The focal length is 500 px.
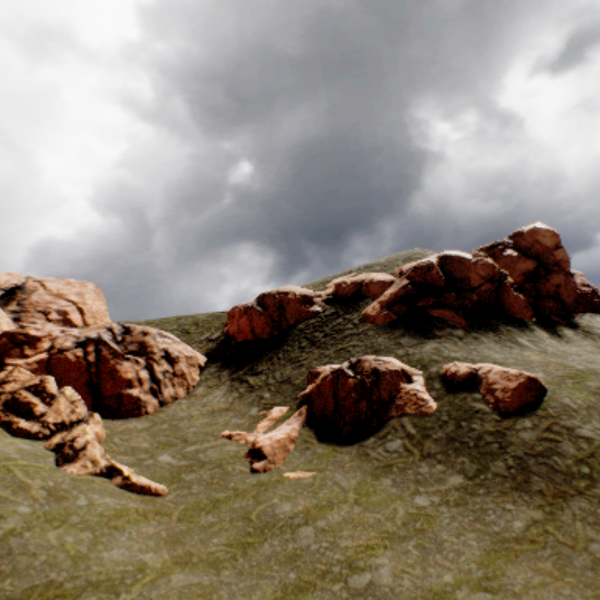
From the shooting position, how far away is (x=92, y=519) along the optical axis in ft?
60.2

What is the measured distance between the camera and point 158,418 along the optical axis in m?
29.8

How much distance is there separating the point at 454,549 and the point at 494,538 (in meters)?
1.56

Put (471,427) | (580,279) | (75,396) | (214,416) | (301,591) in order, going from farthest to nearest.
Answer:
(580,279) → (214,416) → (75,396) → (471,427) → (301,591)

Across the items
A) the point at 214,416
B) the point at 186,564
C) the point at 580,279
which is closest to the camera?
the point at 186,564

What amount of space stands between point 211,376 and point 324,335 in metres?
8.47

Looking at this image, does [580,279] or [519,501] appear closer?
[519,501]

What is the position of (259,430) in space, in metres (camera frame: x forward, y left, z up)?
(26.92, 2.10, -7.18)

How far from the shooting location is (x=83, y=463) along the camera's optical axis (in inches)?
855

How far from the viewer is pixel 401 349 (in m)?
29.3

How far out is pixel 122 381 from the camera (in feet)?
102

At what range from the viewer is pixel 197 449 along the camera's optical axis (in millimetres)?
25443

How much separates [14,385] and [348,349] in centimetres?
1824

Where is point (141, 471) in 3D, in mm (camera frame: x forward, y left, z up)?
(23182, 7206, -7960)

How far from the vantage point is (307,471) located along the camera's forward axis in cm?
2253

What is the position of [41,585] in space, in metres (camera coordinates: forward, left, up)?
(15.09, 7.62, -8.53)

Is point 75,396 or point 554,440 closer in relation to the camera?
point 554,440

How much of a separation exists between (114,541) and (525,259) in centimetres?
3556

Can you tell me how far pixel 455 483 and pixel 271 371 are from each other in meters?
16.2

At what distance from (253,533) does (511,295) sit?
944 inches

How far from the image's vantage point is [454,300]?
32187mm

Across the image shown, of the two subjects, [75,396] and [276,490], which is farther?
[75,396]

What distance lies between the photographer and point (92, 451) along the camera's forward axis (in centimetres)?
2246
